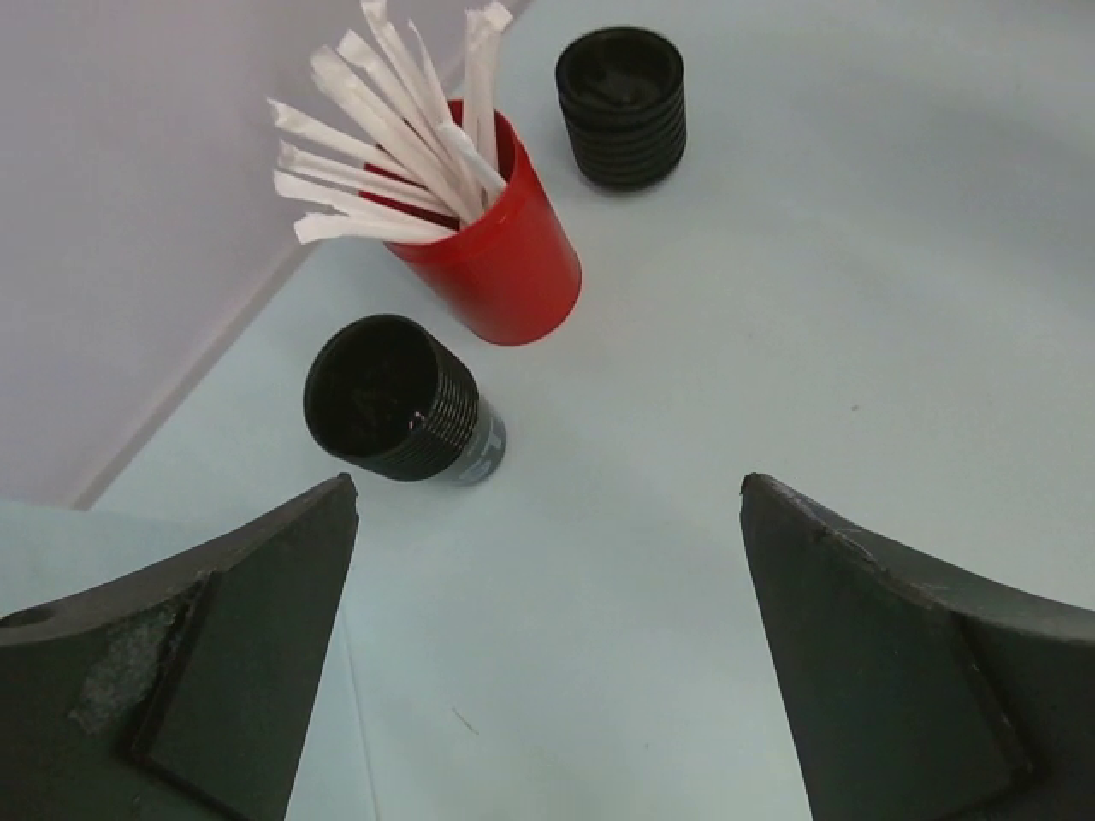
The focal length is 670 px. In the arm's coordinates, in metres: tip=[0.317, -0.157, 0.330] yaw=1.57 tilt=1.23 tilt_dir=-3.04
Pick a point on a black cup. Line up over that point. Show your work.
Black cup: pixel (618, 76)
Going straight down, the gripper lands at: (692, 594)
Gap right in the picture ~ -0.016 m
Gap up in the picture ~ 0.362 m
Picture right, in the arm's axes = (cos(yaw), sin(yaw)) = (cos(1.57), sin(1.57)) = (0.001, 1.000)
Picture up, in the arm's axes = (-sin(yaw), cos(yaw)) = (-1.000, 0.001)
Move = gap right * picture right + gap up * picture up = -0.016 * (0.001, 1.000) + 0.362 * (-1.000, 0.001) = (-0.362, -0.016) m
Goal = tip + move = (0.317, -0.157) + (-0.362, -0.016) = (-0.045, -0.173) m
Distance to move = sqrt((-0.362)**2 + (-0.016)**2) = 0.362 m
Lined up before the move (within 0.02 m)? 0.362 >= 0.02, so no
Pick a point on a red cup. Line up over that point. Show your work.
Red cup: pixel (507, 272)
Going straight down, the gripper lands at: (692, 594)
Gap right in the picture ~ -0.091 m
Gap up in the picture ~ 0.197 m
Picture right, in the arm's axes = (cos(yaw), sin(yaw)) = (cos(1.57), sin(1.57)) = (0.001, 1.000)
Picture up, in the arm's axes = (-sin(yaw), cos(yaw)) = (-1.000, 0.001)
Move = gap right * picture right + gap up * picture up = -0.091 * (0.001, 1.000) + 0.197 * (-1.000, 0.001) = (-0.197, -0.091) m
Goal = tip + move = (0.317, -0.157) + (-0.197, -0.091) = (0.120, -0.248) m
Distance to move = sqrt((-0.197)**2 + (-0.091)**2) = 0.217 m
Lined up before the move (within 0.02 m)? 0.217 >= 0.02, so no
